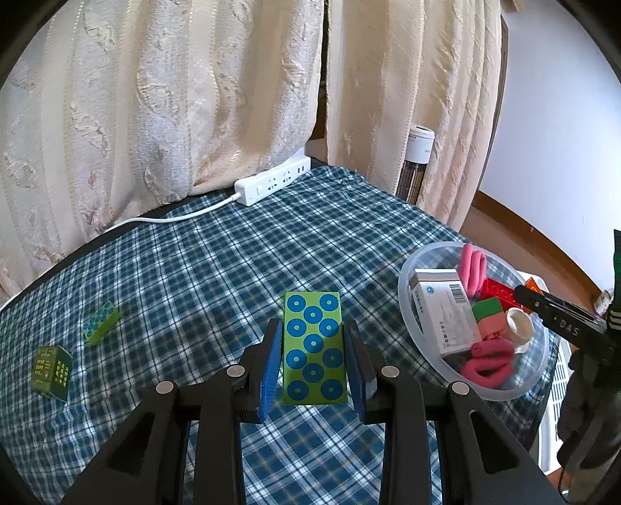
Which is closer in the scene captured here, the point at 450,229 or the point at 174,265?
the point at 174,265

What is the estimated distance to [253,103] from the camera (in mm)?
373

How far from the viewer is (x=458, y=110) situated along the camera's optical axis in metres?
0.74

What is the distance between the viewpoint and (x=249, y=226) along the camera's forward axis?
36.3 centimetres

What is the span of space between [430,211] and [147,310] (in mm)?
1284

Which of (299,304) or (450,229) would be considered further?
(450,229)

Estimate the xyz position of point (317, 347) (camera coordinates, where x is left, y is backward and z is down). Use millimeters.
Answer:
(-3, -112, 41)

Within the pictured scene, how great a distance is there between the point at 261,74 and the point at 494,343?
0.53 meters

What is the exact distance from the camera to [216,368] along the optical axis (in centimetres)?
19.9

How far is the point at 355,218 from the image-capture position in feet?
1.27

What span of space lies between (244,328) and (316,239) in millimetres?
166

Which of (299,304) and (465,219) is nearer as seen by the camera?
(299,304)

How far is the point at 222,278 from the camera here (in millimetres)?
284

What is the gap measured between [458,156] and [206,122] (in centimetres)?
115.6

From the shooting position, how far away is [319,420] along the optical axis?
0.17m

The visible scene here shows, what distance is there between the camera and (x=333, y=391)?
0.332ft

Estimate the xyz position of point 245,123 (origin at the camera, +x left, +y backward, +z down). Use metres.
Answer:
(0.128, -0.400, -0.274)

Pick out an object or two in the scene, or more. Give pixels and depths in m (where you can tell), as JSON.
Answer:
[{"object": "bowl", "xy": [423, 342], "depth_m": 0.188}, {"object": "dark green box", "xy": [51, 373]}, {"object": "white power strip", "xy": [272, 183], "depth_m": 0.430}, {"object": "small green ringed box", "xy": [100, 321]}, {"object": "checked tablecloth", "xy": [217, 272], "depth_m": 0.291}]
